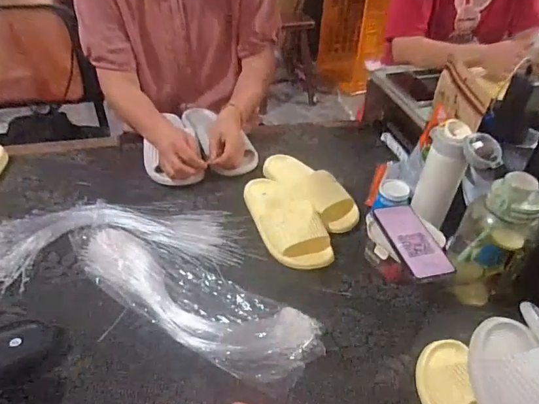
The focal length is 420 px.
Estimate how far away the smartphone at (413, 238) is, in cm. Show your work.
Edge pixels: (388, 207), (437, 277)
Physical span across the line of sight ≈ 14.1 cm
Span in the image = √((437 − 388)² + (277 − 207)²) = 85 px
Depth = focal length × physical span / span in the image = 420 × 14.1 / 85 = 69.7 cm
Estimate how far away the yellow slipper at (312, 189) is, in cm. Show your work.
Edge pixels: (274, 155), (356, 226)
Physical span across the line of sight ≈ 21.8 cm
Span in the image = √((356 − 274)² + (226 − 155)²) = 108 px
Depth = focal length × physical span / span in the image = 420 × 21.8 / 108 = 84.8 cm
